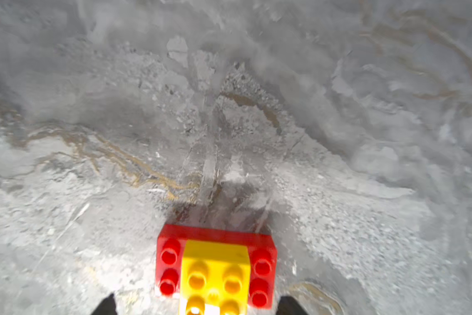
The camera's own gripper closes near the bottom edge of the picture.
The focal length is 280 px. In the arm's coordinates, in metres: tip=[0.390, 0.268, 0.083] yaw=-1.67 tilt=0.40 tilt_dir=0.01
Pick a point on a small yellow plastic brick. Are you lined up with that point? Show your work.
Small yellow plastic brick: pixel (217, 265)
Where the gripper would land: (206, 262)
Error right in the picture ≈ 0.005 m
Error up in the picture ≈ -0.001 m
Picture right, in the arm's axes = (cos(yaw), sin(yaw)) = (cos(-1.67), sin(-1.67)) = (-0.099, -0.995)
Picture up, in the arm's axes = (-sin(yaw), cos(yaw)) = (0.995, -0.099)
Move = error right × picture right + error up × picture up = 0.005 × (-0.099, -0.995) + (-0.001) × (0.995, -0.099) = (-0.001, -0.005) m
Goal = tip + move = (0.390, 0.268) + (-0.001, -0.005) = (0.389, 0.263) m
Length of the move = √((-0.001)² + (-0.005)²) = 0.005 m
Lined up (within 0.02 m)? 0.005 < 0.02, so yes
